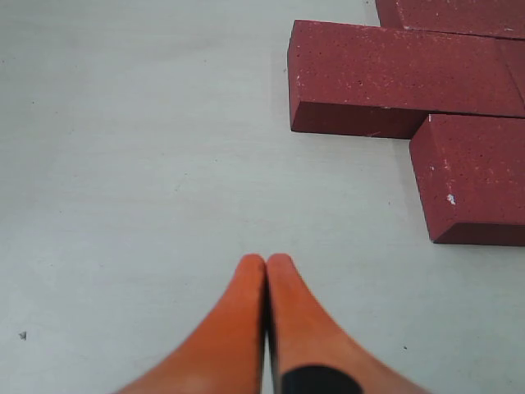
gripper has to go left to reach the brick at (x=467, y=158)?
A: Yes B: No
B

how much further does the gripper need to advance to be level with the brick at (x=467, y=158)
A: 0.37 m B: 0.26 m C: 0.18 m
B

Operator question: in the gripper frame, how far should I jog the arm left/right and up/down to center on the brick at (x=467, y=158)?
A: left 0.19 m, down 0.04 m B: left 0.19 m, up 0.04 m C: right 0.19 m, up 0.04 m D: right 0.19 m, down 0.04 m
D

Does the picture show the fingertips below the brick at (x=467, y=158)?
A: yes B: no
A

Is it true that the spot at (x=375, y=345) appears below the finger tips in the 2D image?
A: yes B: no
A

